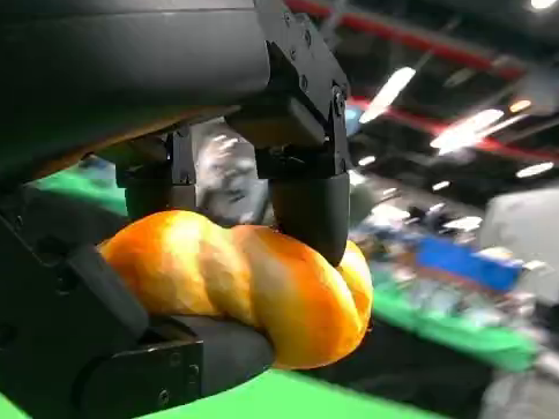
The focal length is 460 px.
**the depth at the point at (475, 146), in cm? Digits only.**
524.9

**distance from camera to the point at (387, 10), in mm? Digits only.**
3994

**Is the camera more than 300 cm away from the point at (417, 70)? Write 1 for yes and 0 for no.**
1

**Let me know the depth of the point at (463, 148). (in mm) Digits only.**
5261

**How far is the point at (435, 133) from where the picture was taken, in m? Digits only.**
5.306

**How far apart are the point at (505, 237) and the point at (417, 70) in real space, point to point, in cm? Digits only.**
346.9

